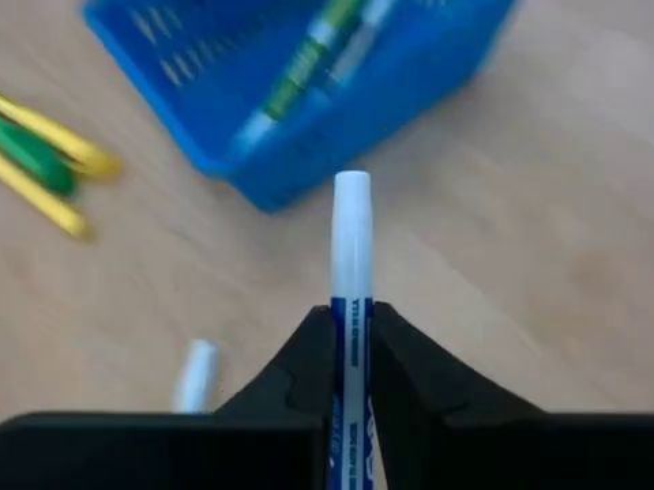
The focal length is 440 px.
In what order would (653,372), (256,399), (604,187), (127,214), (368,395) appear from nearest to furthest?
(256,399) < (368,395) < (653,372) < (604,187) < (127,214)

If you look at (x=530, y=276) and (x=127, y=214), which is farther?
(x=127, y=214)

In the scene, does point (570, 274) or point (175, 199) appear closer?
point (570, 274)

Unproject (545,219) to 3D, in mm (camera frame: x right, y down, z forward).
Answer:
(85, -10, 176)

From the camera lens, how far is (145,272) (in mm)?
187

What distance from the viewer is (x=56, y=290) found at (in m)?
0.189

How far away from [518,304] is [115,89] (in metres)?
0.230

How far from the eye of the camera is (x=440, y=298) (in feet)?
0.550

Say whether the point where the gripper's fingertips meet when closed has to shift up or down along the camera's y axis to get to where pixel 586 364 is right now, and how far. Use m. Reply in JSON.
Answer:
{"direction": "down", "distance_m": 0.021}

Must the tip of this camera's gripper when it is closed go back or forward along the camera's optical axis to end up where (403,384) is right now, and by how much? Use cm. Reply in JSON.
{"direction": "back", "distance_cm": 3.9}

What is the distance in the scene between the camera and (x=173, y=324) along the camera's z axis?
176mm

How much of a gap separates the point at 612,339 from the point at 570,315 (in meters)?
0.015

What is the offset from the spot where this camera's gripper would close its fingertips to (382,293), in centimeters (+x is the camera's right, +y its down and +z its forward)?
(1.7, -0.1, 6.2)

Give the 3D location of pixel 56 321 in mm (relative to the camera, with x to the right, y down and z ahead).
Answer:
(-117, 33, 183)

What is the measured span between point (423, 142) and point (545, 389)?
110 millimetres

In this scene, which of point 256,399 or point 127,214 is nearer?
point 256,399

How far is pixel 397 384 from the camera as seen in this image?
75 millimetres

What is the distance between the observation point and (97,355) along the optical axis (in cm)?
17.4

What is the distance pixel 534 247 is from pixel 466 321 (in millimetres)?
40

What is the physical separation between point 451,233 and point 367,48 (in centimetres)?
9.7

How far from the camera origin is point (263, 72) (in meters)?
0.222

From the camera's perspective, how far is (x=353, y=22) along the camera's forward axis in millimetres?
207

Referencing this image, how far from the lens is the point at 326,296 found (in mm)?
174

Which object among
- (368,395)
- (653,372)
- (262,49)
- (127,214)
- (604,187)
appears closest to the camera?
(368,395)

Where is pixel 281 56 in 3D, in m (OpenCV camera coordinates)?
(-0.024, -0.097, 0.225)

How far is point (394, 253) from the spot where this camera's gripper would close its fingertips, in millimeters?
74
